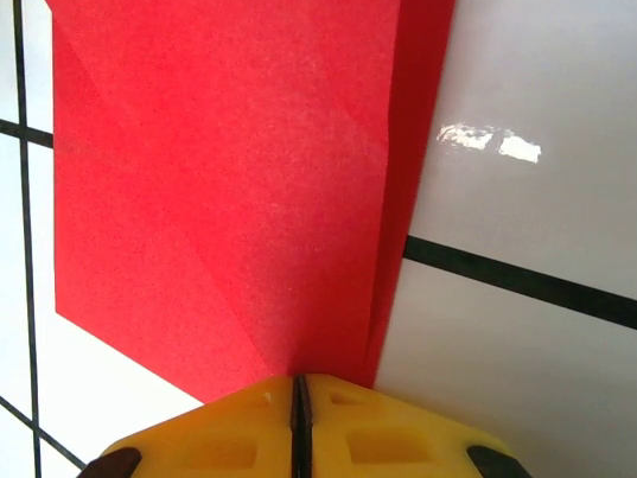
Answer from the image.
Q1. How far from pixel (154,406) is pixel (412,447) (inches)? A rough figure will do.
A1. 3

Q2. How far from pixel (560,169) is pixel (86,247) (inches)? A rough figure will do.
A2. 4

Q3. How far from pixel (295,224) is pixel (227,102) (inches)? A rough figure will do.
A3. 1

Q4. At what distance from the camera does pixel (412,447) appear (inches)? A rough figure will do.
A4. 3

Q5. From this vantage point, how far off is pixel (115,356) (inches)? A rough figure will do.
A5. 5

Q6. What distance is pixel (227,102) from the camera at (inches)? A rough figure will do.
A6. 3

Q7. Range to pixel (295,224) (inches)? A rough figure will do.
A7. 3

